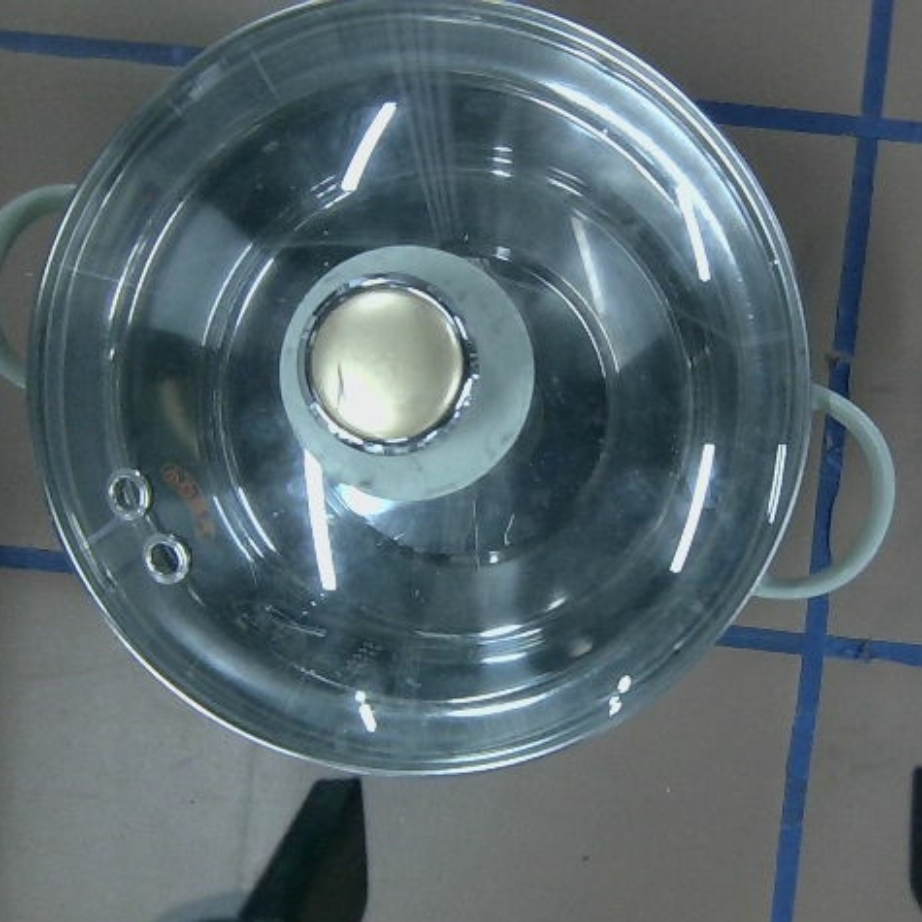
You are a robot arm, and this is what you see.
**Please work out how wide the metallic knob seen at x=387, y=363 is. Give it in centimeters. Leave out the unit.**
3.8

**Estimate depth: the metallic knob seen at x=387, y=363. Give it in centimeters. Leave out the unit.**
21.9

